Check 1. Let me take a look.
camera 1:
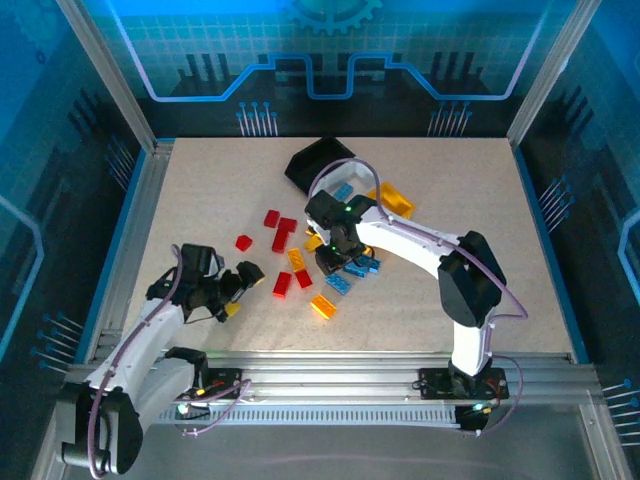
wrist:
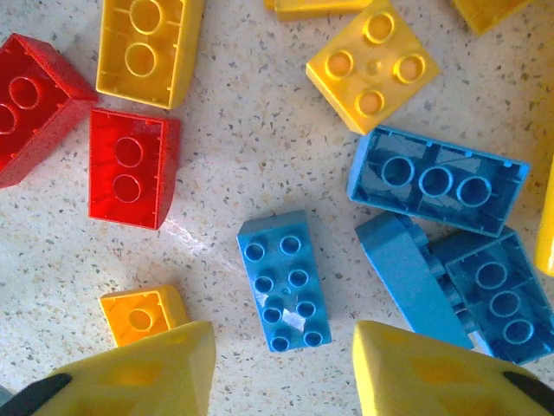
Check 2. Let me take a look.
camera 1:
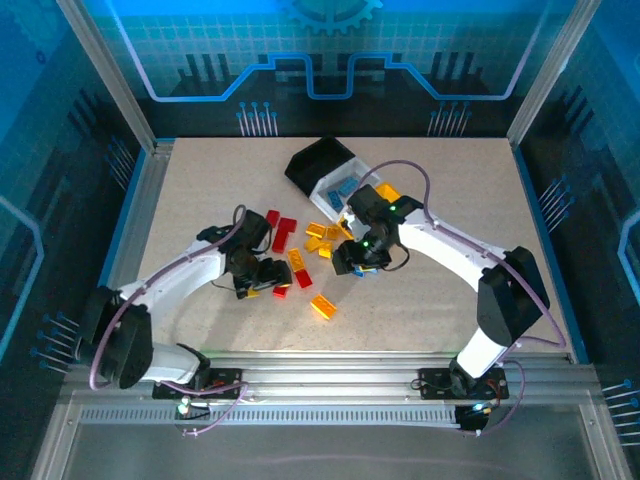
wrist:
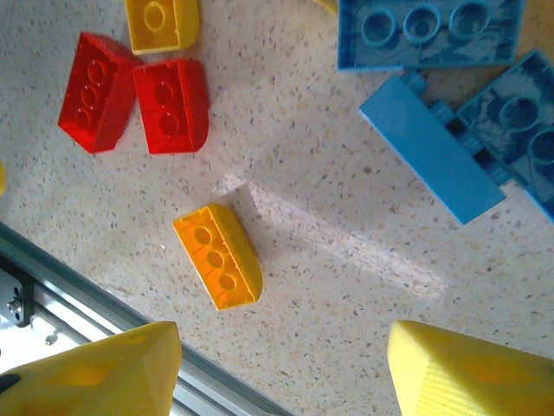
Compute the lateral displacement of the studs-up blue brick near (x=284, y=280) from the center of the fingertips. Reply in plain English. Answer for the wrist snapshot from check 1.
Best guess: 1 mm right.
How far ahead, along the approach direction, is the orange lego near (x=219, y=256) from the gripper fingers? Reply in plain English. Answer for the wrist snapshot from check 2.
Approx. 102 mm.
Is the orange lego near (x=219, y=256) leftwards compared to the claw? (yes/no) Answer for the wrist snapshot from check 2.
Yes.
